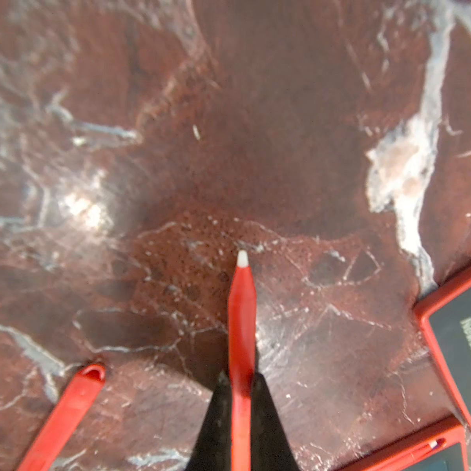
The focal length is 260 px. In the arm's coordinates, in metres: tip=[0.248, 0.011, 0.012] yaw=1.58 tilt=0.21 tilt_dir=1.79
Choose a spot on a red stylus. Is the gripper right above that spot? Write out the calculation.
Red stylus: pixel (241, 301)
Going straight down, the gripper lands at: (239, 380)
Gap right in the picture ~ -0.001 m
Gap up in the picture ~ 0.035 m
Picture right, in the arm's axes = (cos(yaw), sin(yaw)) = (cos(1.58), sin(1.58)) = (-0.009, 1.000)
Picture up, in the arm's axes = (-sin(yaw), cos(yaw)) = (-1.000, -0.009)
Move = gap right * picture right + gap up * picture up = -0.001 * (-0.009, 1.000) + 0.035 * (-1.000, -0.009) = (-0.035, -0.001) m
Target = tip + move = (0.248, 0.011) + (-0.035, -0.001) = (0.213, 0.010) m
Distance to move = sqrt((-0.035)**2 + (-0.001)**2) = 0.035 m
Lined up (within 0.02 m)? 0.035 >= 0.02, so no
